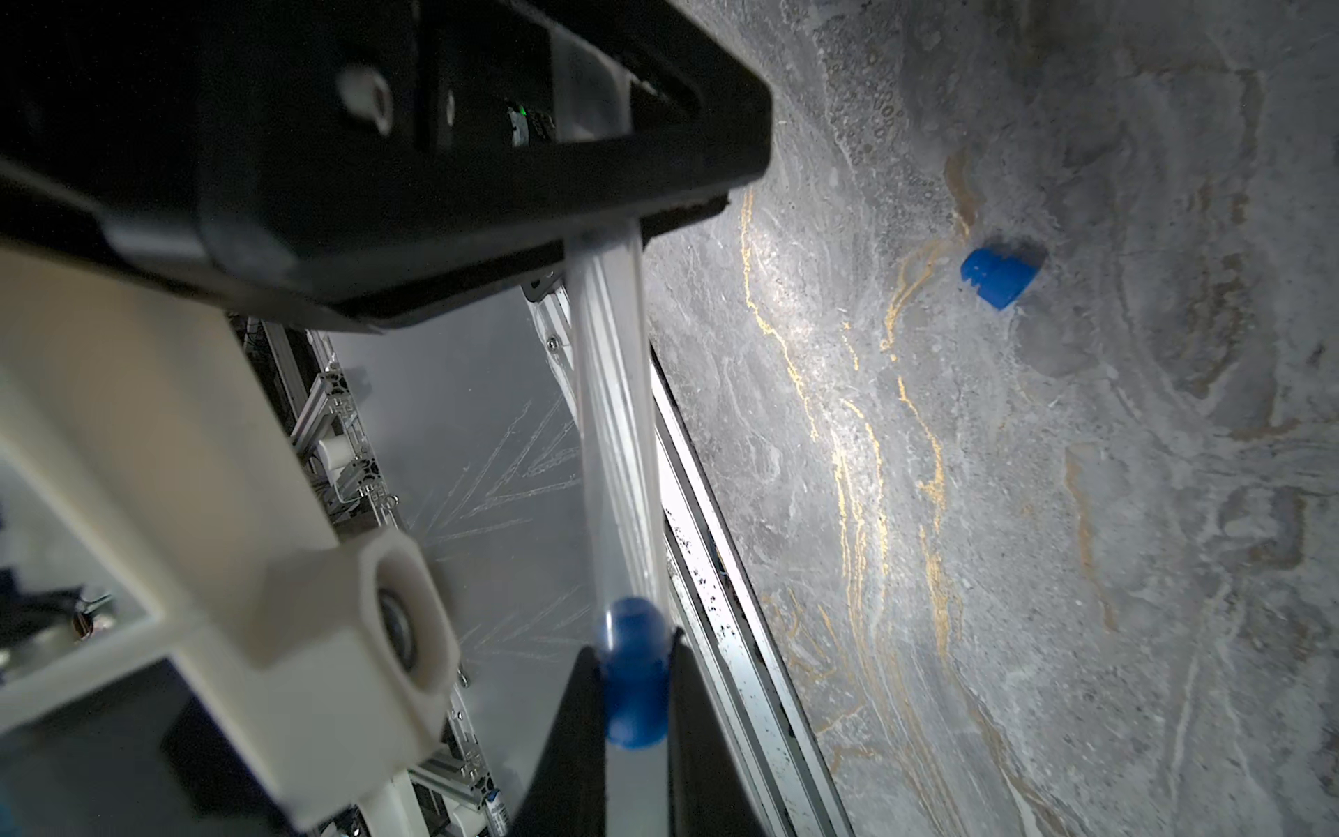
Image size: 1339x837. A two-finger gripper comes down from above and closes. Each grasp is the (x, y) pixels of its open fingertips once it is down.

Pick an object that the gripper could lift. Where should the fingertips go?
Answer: [[967, 331], [1023, 223]]

